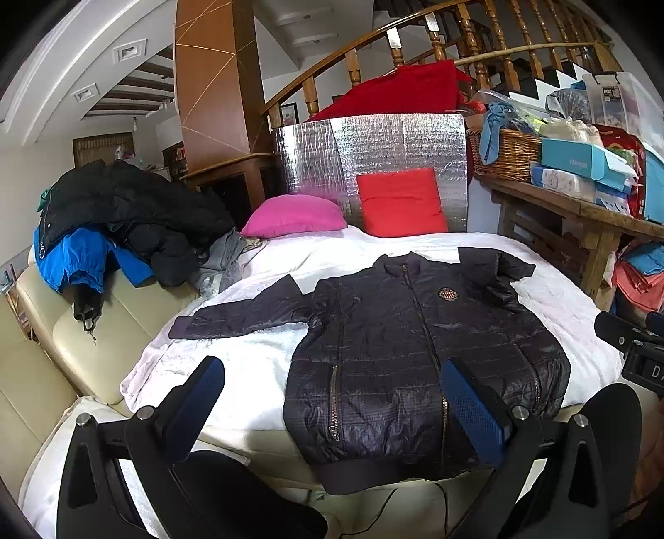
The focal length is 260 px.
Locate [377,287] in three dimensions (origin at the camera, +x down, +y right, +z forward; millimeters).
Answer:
(8, 120, 653)

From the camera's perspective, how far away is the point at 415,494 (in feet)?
1.62

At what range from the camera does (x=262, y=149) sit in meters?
1.16

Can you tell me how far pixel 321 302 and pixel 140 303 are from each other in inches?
21.22

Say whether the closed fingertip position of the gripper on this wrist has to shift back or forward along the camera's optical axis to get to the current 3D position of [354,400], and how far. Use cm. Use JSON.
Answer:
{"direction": "forward", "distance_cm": 22.7}

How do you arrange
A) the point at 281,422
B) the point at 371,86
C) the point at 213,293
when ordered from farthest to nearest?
the point at 371,86 > the point at 213,293 > the point at 281,422

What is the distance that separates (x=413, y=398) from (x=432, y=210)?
3.263 feet

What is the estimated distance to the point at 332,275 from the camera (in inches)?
31.22

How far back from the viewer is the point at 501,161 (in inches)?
30.48

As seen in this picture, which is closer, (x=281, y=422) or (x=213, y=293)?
(x=281, y=422)

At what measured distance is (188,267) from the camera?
2.353 ft

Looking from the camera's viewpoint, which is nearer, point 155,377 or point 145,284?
point 155,377

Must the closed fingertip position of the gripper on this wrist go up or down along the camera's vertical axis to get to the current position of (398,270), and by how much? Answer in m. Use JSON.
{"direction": "up", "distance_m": 0.076}

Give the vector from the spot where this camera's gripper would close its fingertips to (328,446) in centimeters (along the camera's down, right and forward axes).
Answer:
(21.3, -0.4, 20.4)

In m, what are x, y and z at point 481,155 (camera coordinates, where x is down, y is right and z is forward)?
(-0.514, 0.595, 0.786)

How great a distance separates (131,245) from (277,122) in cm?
103.6

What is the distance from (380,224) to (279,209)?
459 millimetres

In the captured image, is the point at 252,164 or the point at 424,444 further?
the point at 252,164

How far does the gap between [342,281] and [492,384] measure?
18.94 inches

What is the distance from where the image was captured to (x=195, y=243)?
81.2 cm

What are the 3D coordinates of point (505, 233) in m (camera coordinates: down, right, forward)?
(-0.304, 1.028, 1.227)

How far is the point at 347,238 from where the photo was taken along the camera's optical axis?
94.5 centimetres

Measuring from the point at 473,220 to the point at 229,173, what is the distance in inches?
52.69

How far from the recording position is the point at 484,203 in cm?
121.6

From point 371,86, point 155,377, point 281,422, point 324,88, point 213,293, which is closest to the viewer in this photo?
point 281,422

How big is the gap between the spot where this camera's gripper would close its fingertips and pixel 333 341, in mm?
365

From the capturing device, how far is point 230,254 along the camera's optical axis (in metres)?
0.88
